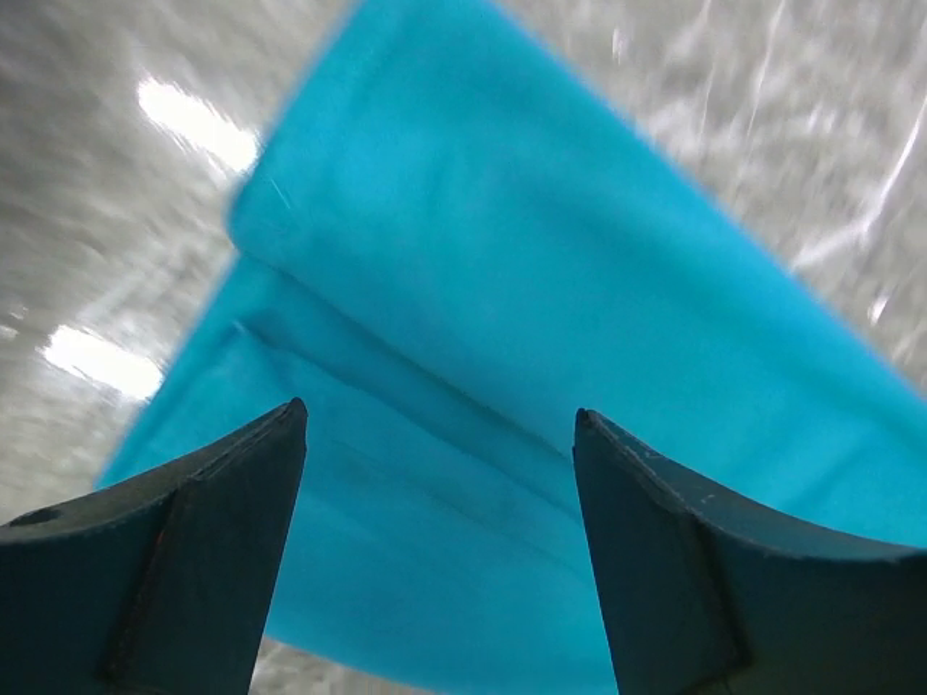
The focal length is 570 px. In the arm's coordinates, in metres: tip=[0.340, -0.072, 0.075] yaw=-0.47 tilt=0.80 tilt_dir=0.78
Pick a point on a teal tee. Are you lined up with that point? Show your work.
Teal tee: pixel (551, 333)
Spot straight below the gripper: (394, 376)
Offset right in the image: about 0.061 m
Offset up in the image: about 0.015 m
Image right, in the arm's axes = (cos(yaw), sin(yaw)) = (cos(-0.47), sin(-0.47)) = (0.892, -0.453)
Image up, in the arm's axes = (-sin(yaw), cos(yaw)) = (0.453, 0.892)
Move = offset right * image right + offset up * image up = 0.061 * (0.892, -0.453) + 0.015 * (0.453, 0.892) = (0.061, -0.014) m
Goal = tip + move = (0.340, -0.072) + (0.061, -0.014) = (0.401, -0.086) m
Distance to move = sqrt(0.061^2 + (-0.014)^2) = 0.063 m
Lined up (within 0.02 m)? 0.063 >= 0.02, so no
